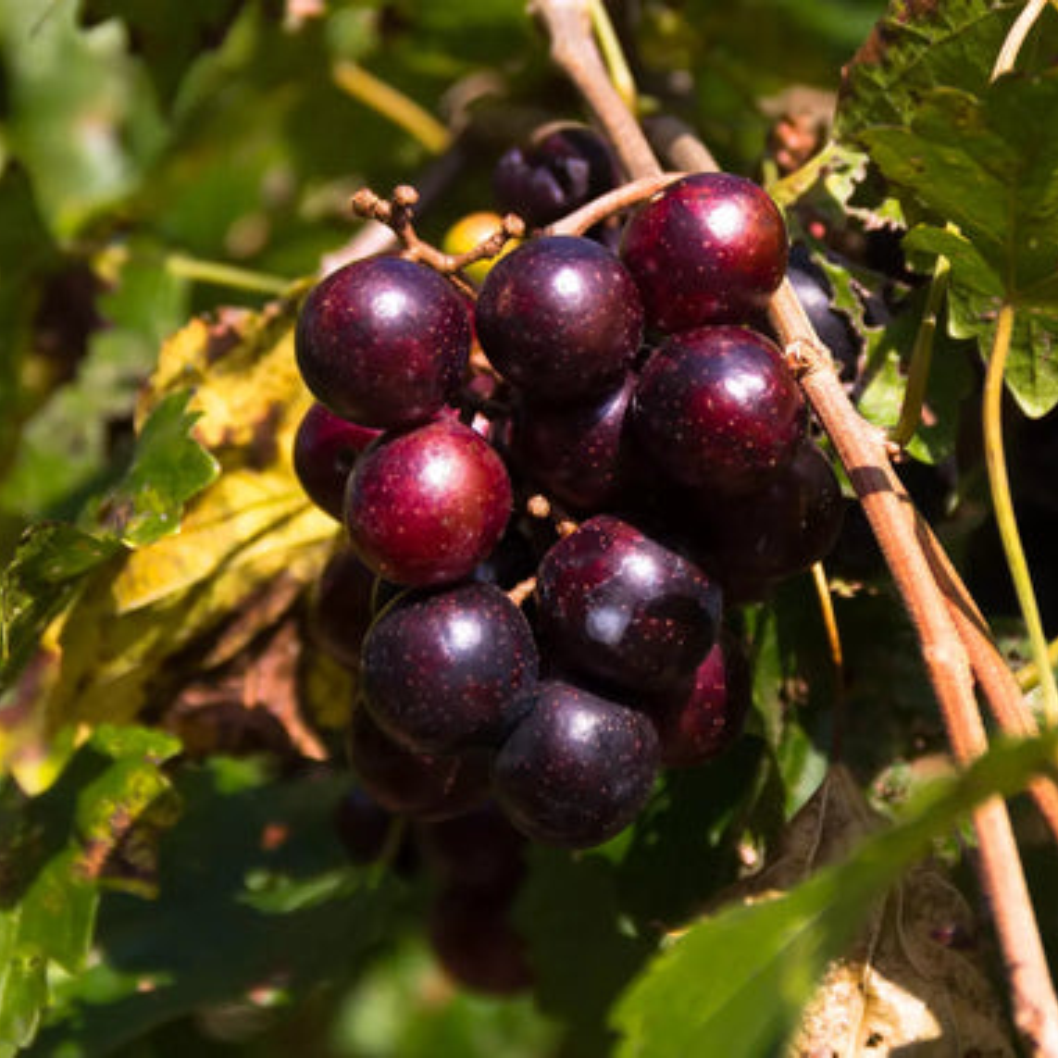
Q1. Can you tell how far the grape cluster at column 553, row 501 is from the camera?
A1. 13.9 in

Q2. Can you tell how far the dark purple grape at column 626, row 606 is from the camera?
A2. 13.0 in

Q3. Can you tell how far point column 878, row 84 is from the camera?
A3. 14.7 in

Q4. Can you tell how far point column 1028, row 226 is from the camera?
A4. 13.7 in

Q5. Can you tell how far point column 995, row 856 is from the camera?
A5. 12.1 in

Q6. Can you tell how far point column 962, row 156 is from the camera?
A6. 13.6 in

